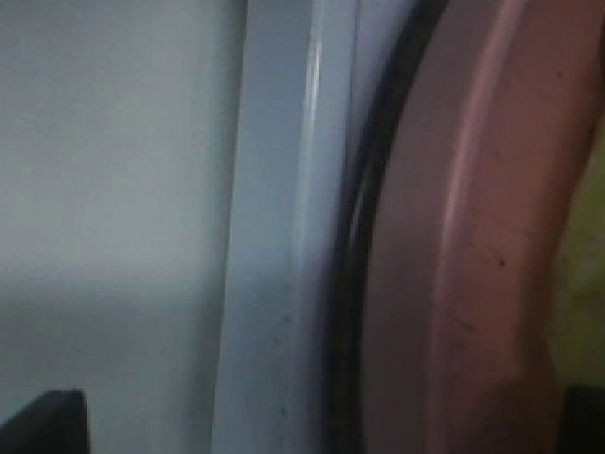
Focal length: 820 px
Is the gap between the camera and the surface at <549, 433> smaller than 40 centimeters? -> Yep.
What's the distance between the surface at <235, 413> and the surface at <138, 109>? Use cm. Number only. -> 6.4
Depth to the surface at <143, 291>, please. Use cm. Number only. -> 17.0
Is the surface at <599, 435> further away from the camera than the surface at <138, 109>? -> Nope.
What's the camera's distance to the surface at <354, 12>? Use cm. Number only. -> 13.8
